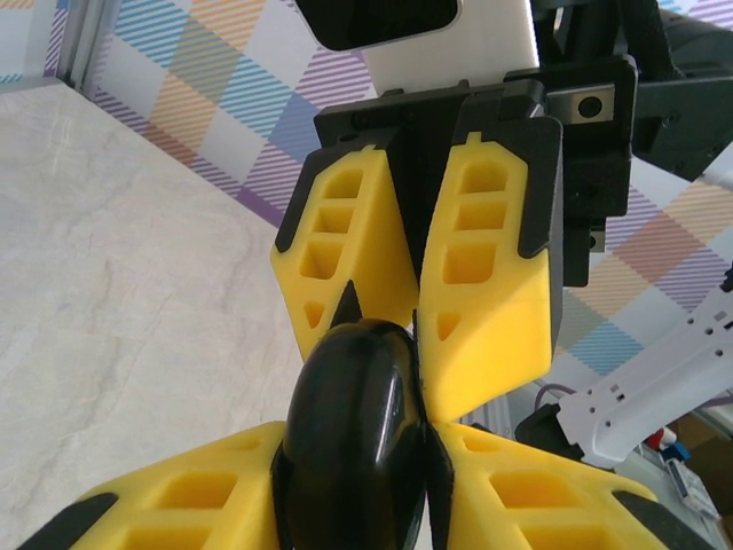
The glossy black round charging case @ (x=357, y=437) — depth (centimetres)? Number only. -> 6.6
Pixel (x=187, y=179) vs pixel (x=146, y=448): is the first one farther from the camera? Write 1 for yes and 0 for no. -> 1
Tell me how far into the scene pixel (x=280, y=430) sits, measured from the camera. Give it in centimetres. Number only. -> 8.1
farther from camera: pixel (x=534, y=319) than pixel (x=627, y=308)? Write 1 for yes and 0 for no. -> 0
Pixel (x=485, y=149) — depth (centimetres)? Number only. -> 10.7
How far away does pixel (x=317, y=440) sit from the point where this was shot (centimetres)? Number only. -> 6.7
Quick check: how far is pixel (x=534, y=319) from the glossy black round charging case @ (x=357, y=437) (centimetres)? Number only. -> 4.5
